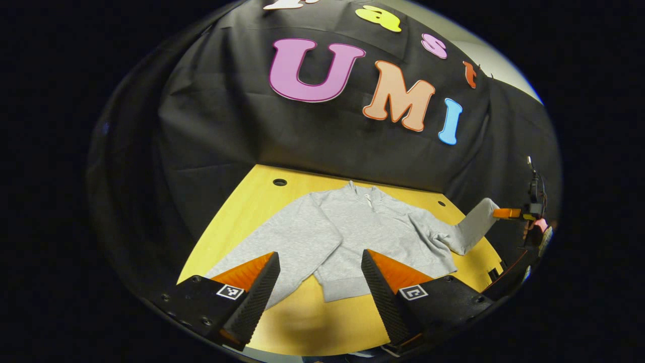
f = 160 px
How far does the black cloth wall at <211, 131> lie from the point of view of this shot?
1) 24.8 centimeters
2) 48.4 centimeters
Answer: 2) 48.4 centimeters
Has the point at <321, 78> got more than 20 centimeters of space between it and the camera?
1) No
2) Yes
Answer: 2) Yes
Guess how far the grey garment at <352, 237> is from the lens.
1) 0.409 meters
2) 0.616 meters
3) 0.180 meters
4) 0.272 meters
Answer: 1) 0.409 meters
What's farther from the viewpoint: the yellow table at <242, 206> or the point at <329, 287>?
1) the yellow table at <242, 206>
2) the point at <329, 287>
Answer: 1) the yellow table at <242, 206>
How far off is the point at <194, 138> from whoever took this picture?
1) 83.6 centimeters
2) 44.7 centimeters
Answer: 2) 44.7 centimeters
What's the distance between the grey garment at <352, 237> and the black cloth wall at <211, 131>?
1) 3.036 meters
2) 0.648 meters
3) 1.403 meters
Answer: 2) 0.648 meters
